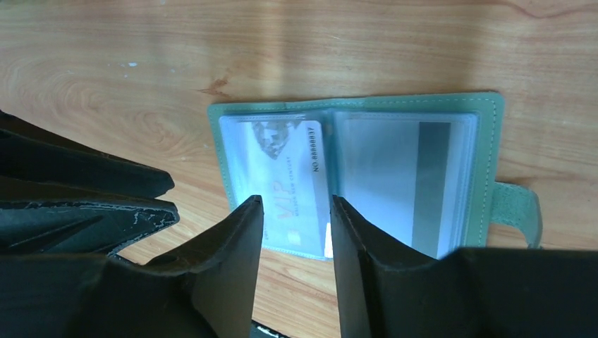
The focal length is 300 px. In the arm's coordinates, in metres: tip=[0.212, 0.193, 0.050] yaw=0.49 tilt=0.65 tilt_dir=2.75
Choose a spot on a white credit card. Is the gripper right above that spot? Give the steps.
White credit card: at (275, 147)
Where the gripper would land: (306, 182)
Gap right in the image ≈ -0.020 m
Gap up in the image ≈ 0.018 m
Image right, in the arm's axes = (cos(yaw), sin(yaw)) = (cos(0.49), sin(0.49)) = (0.882, 0.471)
Image up, in the arm's axes = (-sin(yaw), cos(yaw)) = (-0.471, 0.882)
Move = gap right * image right + gap up * image up = -0.020 * (0.882, 0.471) + 0.018 * (-0.471, 0.882) = (-0.026, 0.006) m
Goal = tip + move = (0.212, 0.193) + (-0.026, 0.006) = (0.186, 0.199) m
Length of the move = sqrt((-0.026)^2 + 0.006^2) = 0.027 m
Lined up (within 0.02 m)? 0.027 >= 0.02, so no
